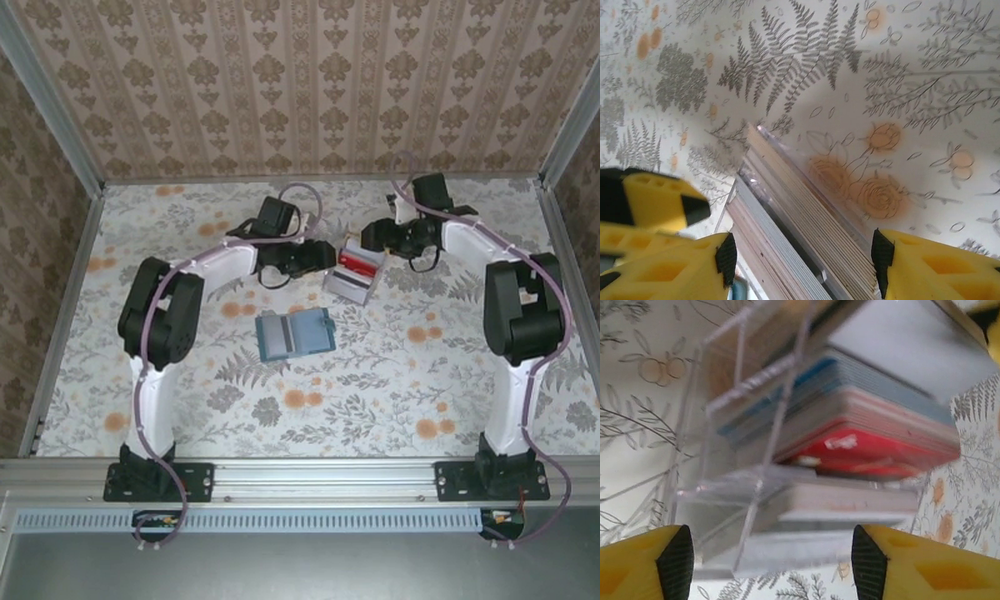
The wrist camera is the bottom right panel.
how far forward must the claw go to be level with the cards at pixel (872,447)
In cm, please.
~3.3 centimeters
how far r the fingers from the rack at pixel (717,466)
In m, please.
~0.051 meters
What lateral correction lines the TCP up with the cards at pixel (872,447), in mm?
right 34 millimeters
